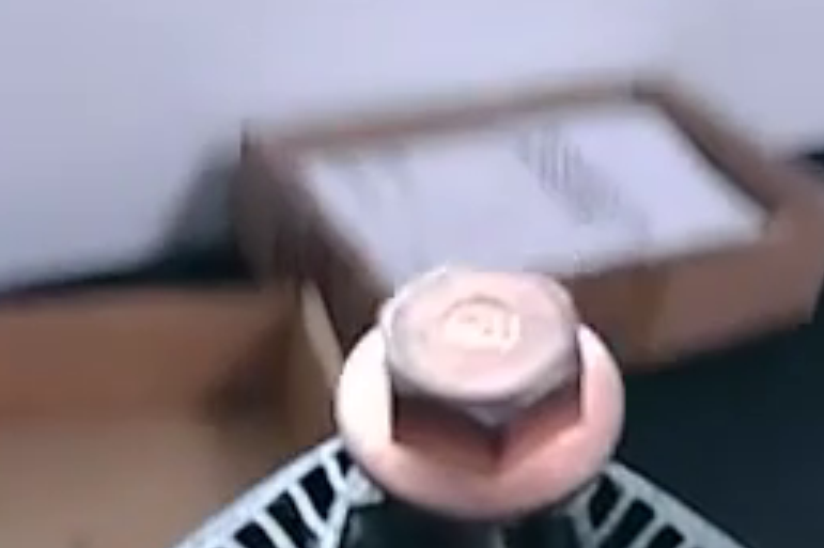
Input: How wide is the bolt @ [479, 344], for grasping purposes?
Output: 1.4cm
Input: Work out whether the cardboard box @ [700, 302] or the bolt @ [479, 344] is the more distant one.
[A] the bolt [B] the cardboard box
Output: B
